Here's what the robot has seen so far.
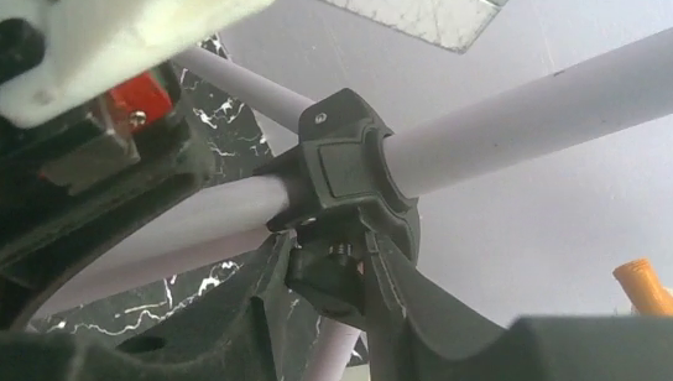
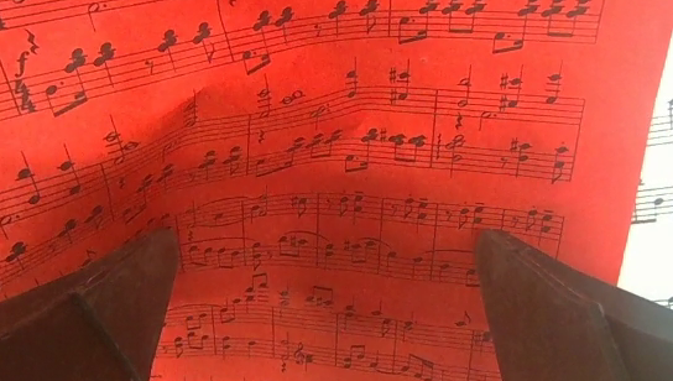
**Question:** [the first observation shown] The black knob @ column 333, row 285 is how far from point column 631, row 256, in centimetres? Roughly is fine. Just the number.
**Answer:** 43

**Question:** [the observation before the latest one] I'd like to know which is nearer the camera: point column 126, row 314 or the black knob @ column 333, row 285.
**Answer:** black knob @ column 333, row 285

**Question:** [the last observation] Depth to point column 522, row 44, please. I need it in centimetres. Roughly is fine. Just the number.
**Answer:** 13

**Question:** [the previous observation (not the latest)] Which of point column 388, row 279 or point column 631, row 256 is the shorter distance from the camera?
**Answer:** point column 388, row 279

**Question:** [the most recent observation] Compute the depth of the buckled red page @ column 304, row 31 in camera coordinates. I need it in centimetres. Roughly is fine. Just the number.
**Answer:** 13

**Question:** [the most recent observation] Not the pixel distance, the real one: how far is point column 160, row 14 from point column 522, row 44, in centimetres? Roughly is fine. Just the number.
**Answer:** 9

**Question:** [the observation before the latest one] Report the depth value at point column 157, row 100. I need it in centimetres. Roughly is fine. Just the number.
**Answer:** 7

